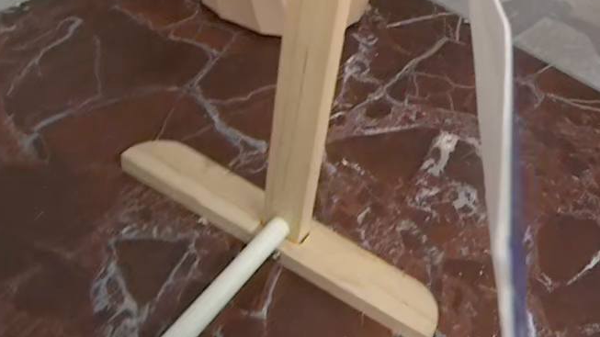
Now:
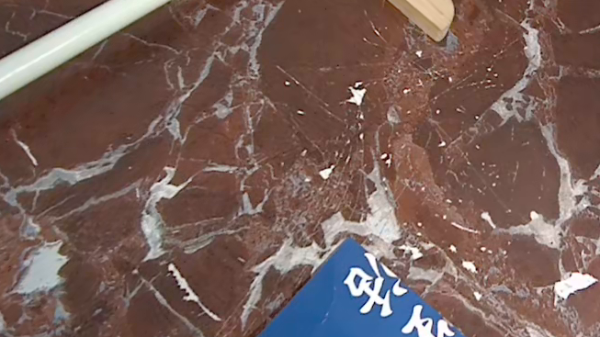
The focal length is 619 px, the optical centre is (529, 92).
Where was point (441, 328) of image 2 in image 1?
out of view
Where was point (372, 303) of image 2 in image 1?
out of view
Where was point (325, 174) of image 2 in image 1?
out of view
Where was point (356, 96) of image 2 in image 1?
out of view
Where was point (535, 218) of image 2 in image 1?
out of view
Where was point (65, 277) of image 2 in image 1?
out of view
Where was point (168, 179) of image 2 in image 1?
out of view
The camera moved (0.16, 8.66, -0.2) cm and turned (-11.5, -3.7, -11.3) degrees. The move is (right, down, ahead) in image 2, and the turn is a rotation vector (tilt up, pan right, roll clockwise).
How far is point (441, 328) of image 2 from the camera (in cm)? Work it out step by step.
Same point in image 1: out of view, so can't triangulate
Estimated depth ≈ 30.1 cm
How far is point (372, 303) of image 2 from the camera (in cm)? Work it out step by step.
Same point in image 1: out of view, so can't triangulate
Estimated depth ≈ 29.4 cm
